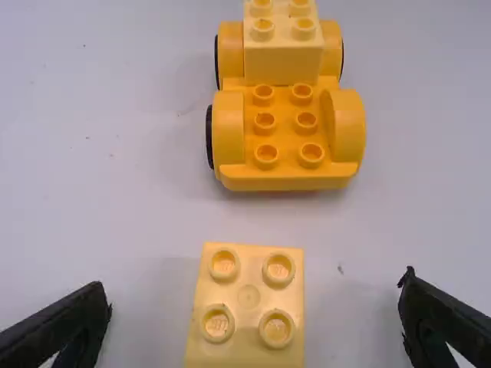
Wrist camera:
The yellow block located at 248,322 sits 0.012 metres from the gripper's fingertips.
